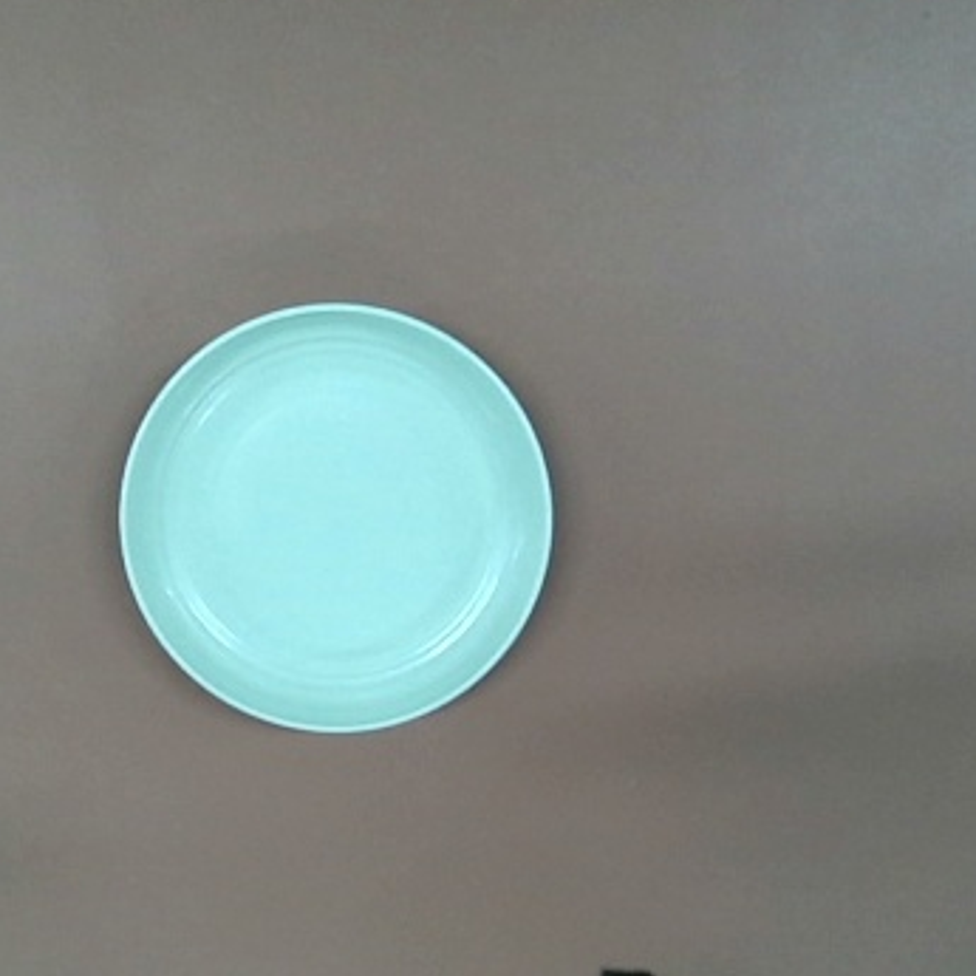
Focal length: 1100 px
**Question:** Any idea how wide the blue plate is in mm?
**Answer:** 198

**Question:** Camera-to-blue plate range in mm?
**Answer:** 524

